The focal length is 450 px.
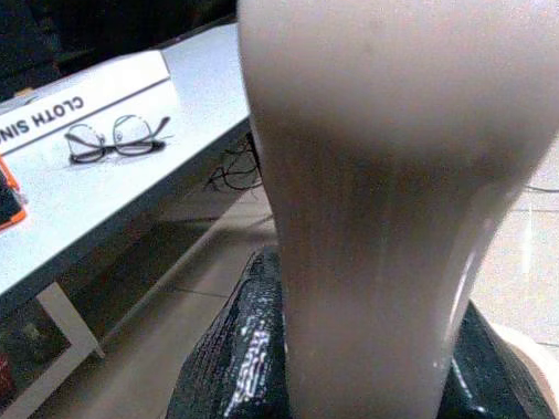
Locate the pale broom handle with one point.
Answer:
[388, 185]

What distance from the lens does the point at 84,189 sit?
1.559 feet

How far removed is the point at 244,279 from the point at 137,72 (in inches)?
33.10

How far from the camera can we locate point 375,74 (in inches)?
1.85

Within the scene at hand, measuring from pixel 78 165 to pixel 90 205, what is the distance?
0.453 feet

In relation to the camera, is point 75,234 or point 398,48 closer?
point 398,48

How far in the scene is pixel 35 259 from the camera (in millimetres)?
364

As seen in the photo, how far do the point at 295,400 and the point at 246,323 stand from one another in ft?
0.04

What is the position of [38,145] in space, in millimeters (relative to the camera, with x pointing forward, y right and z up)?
(689, -358, 95)

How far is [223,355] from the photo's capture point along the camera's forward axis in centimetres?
6.1

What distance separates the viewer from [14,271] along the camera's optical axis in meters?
0.36

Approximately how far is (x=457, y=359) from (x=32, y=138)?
0.78 metres

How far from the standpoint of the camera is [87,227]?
392mm

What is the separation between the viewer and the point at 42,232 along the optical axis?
0.41 metres

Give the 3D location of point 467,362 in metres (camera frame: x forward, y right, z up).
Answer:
(0.055, 0.024, -0.019)

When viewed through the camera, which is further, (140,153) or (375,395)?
(140,153)

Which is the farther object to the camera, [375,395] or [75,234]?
[75,234]

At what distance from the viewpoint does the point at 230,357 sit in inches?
2.38
